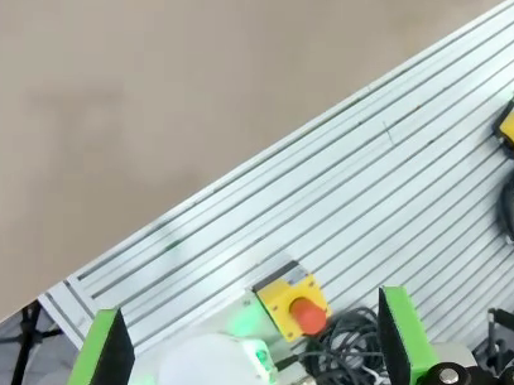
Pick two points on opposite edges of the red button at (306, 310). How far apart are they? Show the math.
Real size ≈ 4.9 cm
Endpoints: (298, 299), (320, 330)
Size in the image = √((320 - 298)² + (330 - 299)²) = 38 px
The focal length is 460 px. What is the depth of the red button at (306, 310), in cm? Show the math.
Depth = focal length × real size / size in the image = 460 × 4.9 / 38 = 59.3 cm
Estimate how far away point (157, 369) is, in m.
0.582
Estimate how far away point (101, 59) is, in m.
0.384
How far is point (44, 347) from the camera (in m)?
1.285
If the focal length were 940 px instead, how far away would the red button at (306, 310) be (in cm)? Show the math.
Depth = focal length × real size / size in the image = 940 × 4.9 / 38 = 121.2 cm
